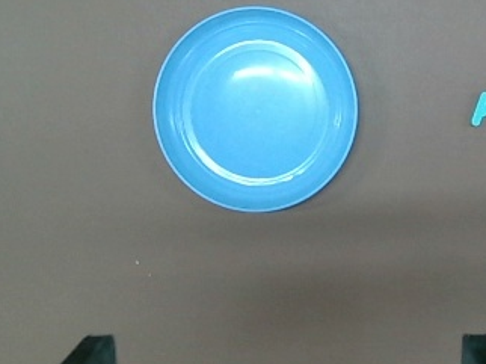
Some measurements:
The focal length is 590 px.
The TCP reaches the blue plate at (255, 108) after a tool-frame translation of 62 mm left, 43 mm up and 422 mm forward.
